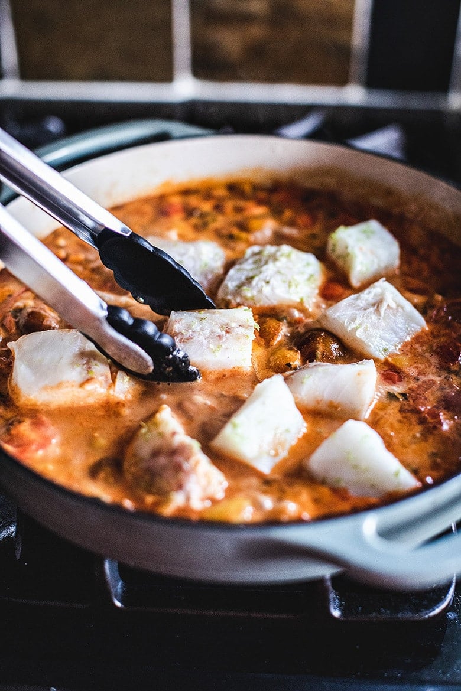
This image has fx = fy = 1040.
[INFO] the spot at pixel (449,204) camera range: 65 cm
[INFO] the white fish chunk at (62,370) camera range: 52 cm
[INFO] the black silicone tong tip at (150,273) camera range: 55 cm
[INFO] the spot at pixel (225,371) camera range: 55 cm
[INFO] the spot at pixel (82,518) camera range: 45 cm
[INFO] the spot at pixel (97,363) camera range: 53 cm
